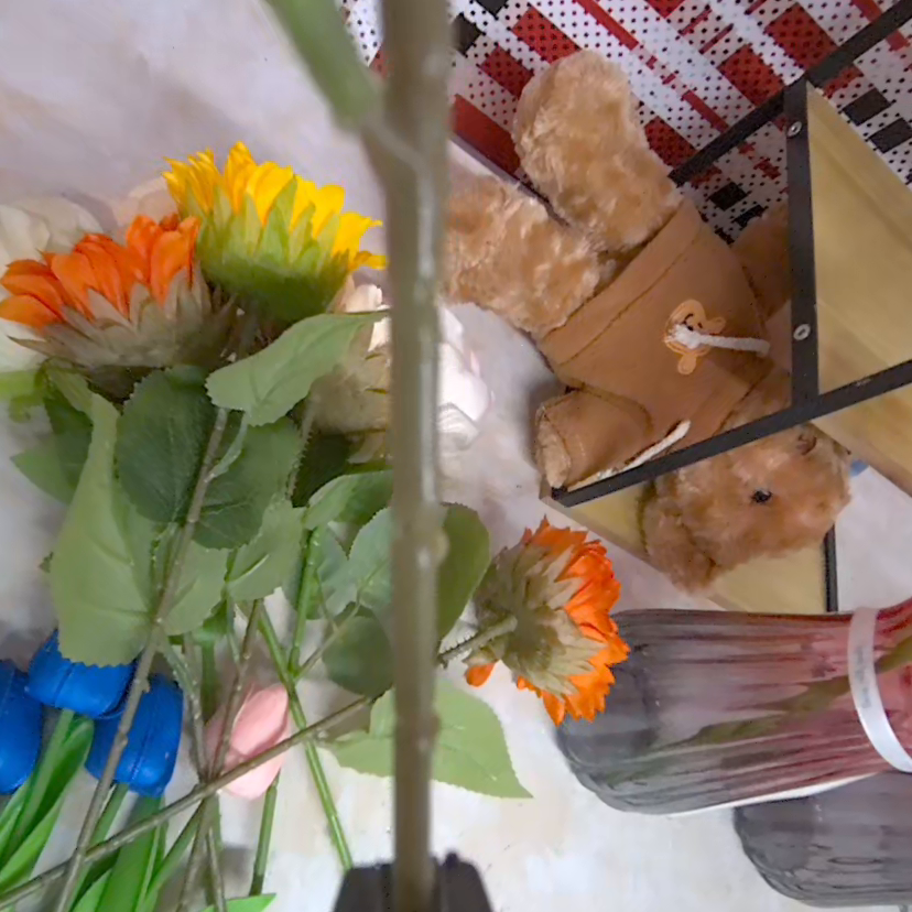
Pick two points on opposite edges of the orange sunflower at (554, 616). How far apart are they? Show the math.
Actual span ≈ 8.1 cm
Opposite edges: (522, 688), (591, 538)
Span in the image = √((591 − 522)² + (688 − 538)²) = 165 px
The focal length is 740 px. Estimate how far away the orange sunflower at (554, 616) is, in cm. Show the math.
Depth = focal length × actual span ÷ span in the image = 740 × 8.1 ÷ 165 = 36.3 cm
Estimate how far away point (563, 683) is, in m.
0.37
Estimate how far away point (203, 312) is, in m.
0.28
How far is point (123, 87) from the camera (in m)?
0.38
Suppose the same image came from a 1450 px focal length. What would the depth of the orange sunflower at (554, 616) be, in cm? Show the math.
Depth = focal length × actual span ÷ span in the image = 1450 × 8.1 ÷ 165 = 71.2 cm
